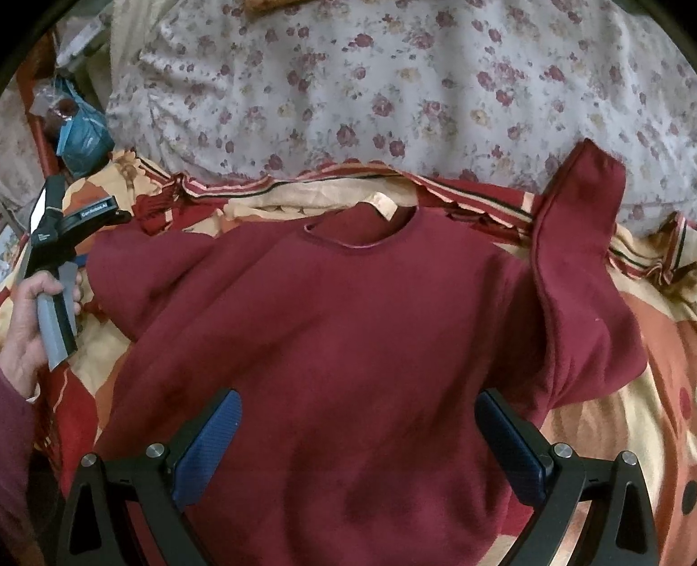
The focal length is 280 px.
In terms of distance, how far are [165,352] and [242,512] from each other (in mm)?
124

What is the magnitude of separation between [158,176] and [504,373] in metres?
0.624

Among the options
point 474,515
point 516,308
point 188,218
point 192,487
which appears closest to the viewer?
point 192,487

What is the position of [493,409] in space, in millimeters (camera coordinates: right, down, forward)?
(54, 45, 84)

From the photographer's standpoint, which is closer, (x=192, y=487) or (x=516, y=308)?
(x=192, y=487)

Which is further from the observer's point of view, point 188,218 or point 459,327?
point 188,218

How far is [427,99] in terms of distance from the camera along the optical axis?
0.276m

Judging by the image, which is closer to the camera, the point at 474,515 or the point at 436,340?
the point at 474,515

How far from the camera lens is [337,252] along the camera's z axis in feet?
0.708

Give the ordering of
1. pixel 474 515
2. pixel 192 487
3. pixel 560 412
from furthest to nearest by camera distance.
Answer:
pixel 560 412
pixel 474 515
pixel 192 487

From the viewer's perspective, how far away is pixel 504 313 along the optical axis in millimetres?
176

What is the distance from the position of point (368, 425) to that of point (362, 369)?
0.033 m

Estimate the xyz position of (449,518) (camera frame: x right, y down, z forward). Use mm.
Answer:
(50, 116, 94)

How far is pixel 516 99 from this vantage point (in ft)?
0.783

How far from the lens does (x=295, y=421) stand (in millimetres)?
143

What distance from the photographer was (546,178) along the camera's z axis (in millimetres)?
257

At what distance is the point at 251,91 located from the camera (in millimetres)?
347

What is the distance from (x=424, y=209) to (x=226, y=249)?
207 mm

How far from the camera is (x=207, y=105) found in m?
0.378

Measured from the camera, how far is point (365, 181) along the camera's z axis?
330 millimetres

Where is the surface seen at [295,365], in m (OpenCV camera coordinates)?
(-0.032, 0.048, 0.157)

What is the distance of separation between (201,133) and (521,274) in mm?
512

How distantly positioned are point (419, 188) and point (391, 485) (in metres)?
0.293
